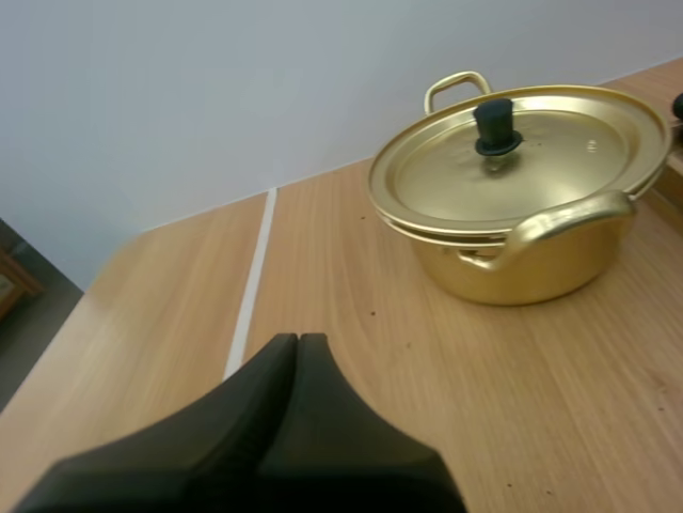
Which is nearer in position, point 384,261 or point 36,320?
point 384,261

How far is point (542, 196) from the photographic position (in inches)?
8.37

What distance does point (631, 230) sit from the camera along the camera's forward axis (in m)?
0.269

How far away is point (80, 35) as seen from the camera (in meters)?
0.393

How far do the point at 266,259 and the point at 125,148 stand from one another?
0.751 ft

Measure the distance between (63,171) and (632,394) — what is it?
572 mm

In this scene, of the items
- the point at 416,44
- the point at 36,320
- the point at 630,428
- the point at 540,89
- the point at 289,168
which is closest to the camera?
the point at 630,428

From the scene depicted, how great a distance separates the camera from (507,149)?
0.242m

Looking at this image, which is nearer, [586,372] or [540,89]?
[586,372]

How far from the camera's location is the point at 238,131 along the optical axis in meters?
0.457

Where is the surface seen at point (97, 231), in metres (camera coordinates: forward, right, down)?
(0.535, -0.327, -0.031)

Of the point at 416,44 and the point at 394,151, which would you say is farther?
the point at 416,44

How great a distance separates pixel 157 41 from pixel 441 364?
0.393 metres

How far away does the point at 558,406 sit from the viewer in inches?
7.82

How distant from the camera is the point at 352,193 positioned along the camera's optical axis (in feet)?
1.408

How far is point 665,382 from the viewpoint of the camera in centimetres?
19.1

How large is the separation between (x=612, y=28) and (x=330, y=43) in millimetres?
274

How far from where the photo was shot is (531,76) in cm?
42.6

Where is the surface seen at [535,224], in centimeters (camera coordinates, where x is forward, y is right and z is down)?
(16.9, 7.6, -1.2)

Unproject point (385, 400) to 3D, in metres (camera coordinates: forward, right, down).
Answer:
(0.233, 0.021, 0.081)

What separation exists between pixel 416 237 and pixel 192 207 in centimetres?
37.4

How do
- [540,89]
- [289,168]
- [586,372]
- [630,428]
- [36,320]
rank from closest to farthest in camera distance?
[630,428], [586,372], [540,89], [289,168], [36,320]

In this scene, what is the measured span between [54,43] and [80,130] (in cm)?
8.8
